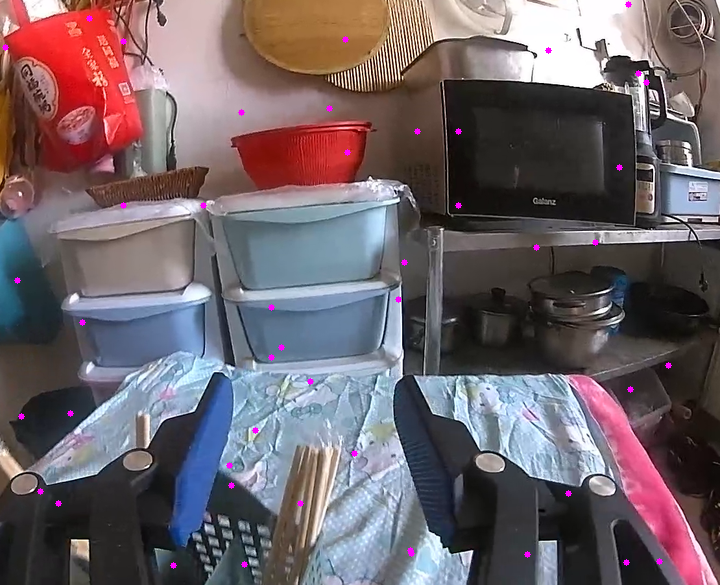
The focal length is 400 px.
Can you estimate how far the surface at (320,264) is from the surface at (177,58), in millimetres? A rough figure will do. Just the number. 707
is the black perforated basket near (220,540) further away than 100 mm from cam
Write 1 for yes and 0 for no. 1
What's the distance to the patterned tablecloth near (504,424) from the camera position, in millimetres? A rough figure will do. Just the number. 483
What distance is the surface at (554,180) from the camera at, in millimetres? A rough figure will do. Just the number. 652
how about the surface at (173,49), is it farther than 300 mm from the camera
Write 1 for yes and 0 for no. 1
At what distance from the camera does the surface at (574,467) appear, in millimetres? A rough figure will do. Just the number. 385
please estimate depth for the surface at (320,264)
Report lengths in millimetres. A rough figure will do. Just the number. 709
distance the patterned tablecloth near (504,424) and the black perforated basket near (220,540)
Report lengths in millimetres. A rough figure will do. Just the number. 381
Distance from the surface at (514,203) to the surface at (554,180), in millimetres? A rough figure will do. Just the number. 93
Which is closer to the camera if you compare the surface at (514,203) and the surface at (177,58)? surface at (514,203)
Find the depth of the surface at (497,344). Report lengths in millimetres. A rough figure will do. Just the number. 1020
